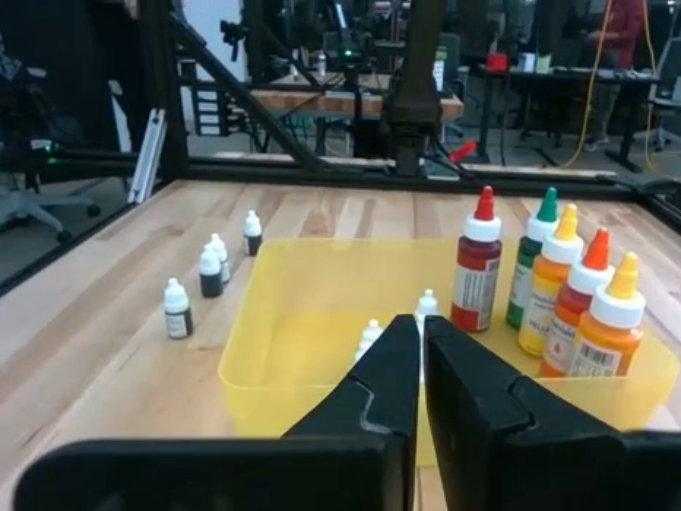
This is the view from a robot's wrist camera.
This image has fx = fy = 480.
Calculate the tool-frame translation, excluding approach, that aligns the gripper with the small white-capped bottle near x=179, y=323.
left: 17.0 centimeters; down: 12.1 centimeters
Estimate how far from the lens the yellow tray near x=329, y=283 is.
40.8 centimeters
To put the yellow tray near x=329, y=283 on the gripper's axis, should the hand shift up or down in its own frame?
down
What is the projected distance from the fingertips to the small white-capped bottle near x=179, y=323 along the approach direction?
23.4 centimeters
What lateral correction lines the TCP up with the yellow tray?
left: 5.6 centimeters
